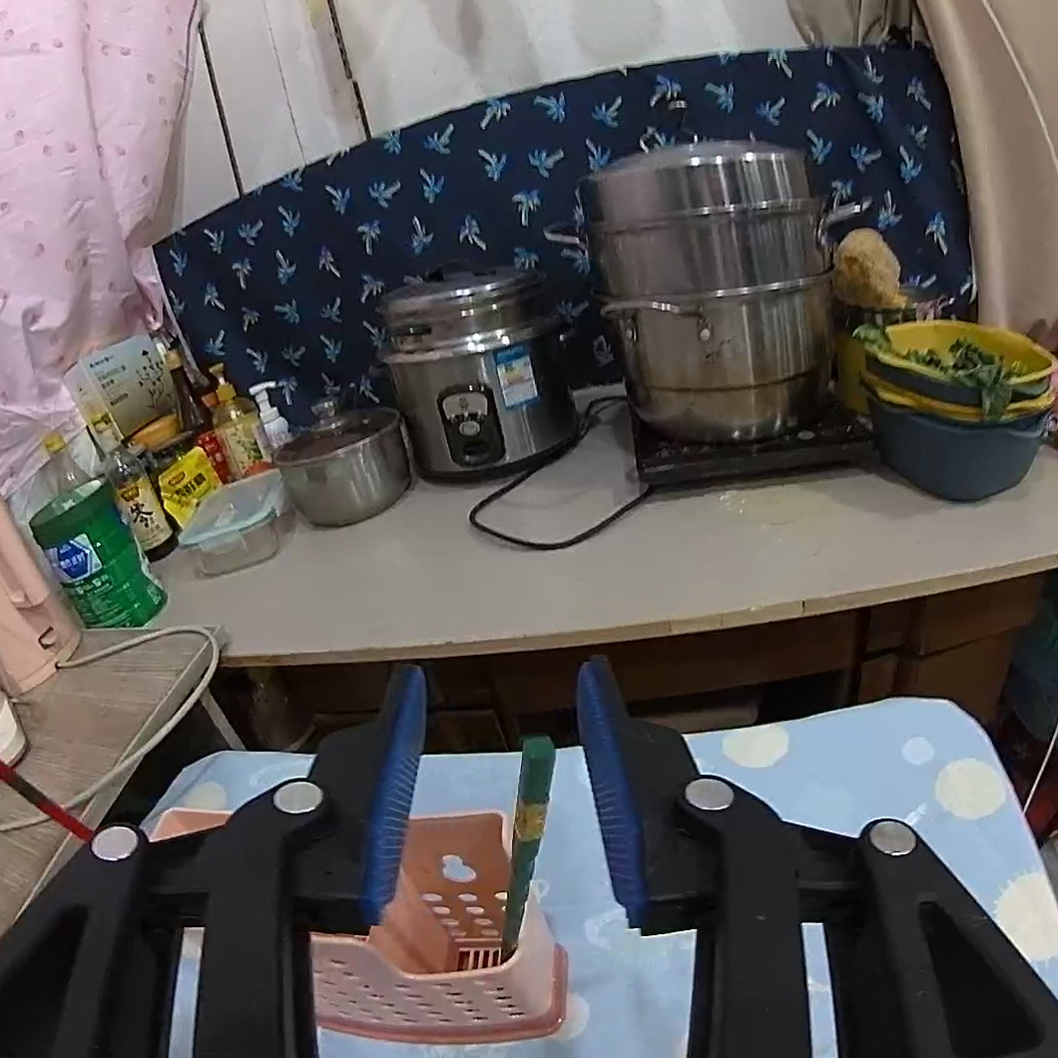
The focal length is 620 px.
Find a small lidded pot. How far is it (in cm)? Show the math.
Pixel: (343, 461)
Endpoints: (287, 487), (402, 430)
Span in the image = √((402 - 287)² + (487 - 430)²) = 128 px
True span ≈ 17.3 cm
Distance from the camera = focal length × true span / span in the image = 620 × 17.3 / 128 = 83.8 cm
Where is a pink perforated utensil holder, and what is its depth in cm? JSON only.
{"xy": [443, 980], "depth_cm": 20.4}
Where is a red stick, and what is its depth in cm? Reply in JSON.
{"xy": [34, 797], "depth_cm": 18.8}
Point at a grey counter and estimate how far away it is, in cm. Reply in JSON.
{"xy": [698, 576], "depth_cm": 53.1}
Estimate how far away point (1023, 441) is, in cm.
44.8
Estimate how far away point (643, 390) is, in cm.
68.8
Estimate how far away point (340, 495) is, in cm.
78.7
